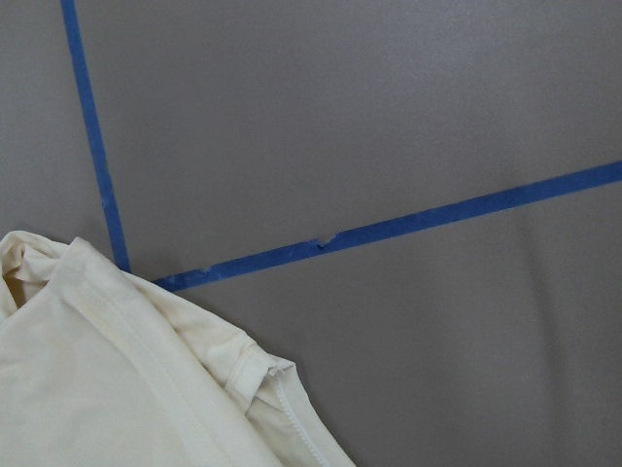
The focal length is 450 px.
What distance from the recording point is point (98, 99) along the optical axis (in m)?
0.292

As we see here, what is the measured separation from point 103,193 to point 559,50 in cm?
27.7

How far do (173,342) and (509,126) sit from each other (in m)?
0.222

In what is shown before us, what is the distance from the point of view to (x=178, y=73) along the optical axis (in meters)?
0.280

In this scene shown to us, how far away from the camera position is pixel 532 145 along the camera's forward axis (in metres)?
0.237

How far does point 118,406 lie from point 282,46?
0.236 m

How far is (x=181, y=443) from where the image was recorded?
0.853 feet

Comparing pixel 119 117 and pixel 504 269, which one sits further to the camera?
pixel 119 117

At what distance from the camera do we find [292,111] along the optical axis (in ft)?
0.865

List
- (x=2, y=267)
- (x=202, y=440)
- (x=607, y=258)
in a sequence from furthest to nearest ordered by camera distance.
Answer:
(x=2, y=267) → (x=202, y=440) → (x=607, y=258)

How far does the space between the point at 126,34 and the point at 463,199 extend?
234 millimetres

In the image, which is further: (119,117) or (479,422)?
(119,117)

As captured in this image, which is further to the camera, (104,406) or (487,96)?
(104,406)

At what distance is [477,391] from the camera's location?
23.7 centimetres

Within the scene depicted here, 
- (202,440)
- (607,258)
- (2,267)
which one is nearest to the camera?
(607,258)

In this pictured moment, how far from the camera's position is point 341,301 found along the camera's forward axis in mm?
254

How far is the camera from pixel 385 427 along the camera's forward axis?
246mm

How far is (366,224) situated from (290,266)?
0.166 ft

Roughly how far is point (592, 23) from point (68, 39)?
0.316 m

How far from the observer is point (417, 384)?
0.799 feet

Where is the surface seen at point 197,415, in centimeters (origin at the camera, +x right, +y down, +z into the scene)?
(-6.5, 10.5, 25.7)

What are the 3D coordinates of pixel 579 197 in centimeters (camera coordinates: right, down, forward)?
(13.8, -1.8, 23.2)

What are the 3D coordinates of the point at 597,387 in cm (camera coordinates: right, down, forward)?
(14.4, 7.9, 22.6)
